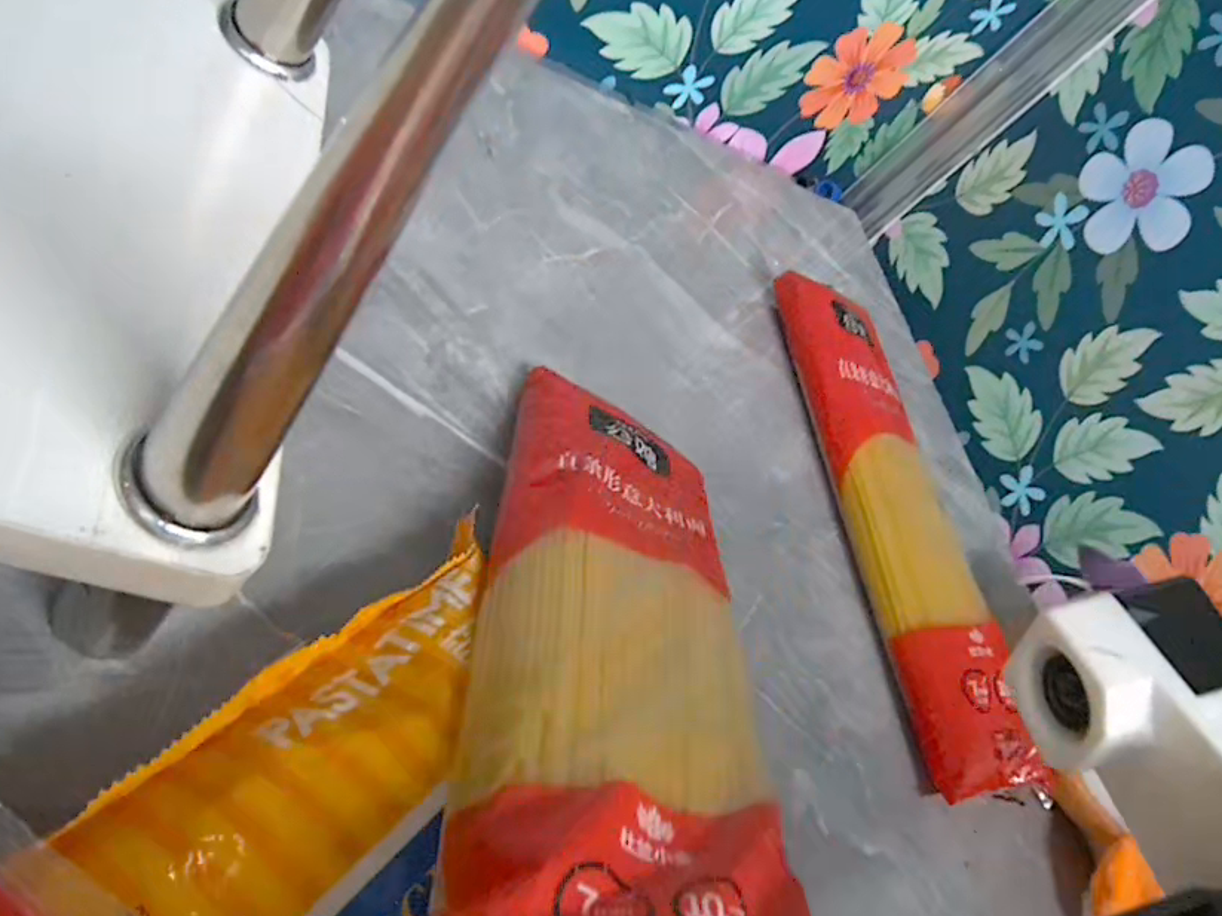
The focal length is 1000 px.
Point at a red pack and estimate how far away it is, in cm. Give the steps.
Pixel: (921, 588)
Opposite edges: (826, 287), (994, 791)
Apparent span = √((994 − 826)² + (791 − 287)²) = 531 px
Physical span ≈ 27.5 cm
Depth = focal length × physical span ÷ apparent span = 1000 × 27.5 ÷ 531 = 51.8 cm
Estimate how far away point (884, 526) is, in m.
0.519
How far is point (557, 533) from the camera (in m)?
0.303
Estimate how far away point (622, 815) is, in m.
0.220
